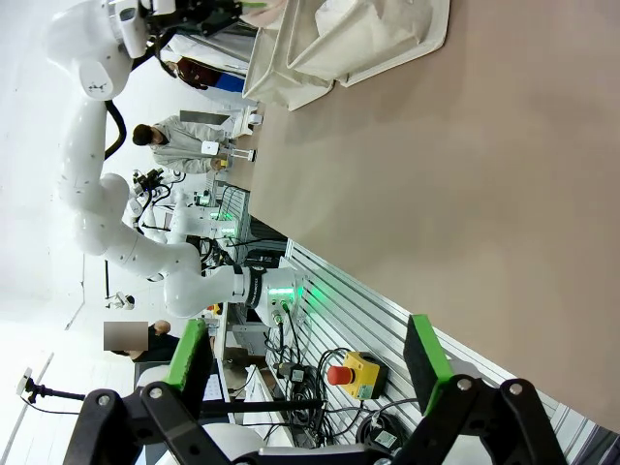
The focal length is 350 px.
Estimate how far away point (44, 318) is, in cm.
419.1
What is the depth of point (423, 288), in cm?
37.3
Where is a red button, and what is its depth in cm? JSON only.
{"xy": [339, 375], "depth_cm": 62.1}
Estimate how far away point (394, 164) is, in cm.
45.0
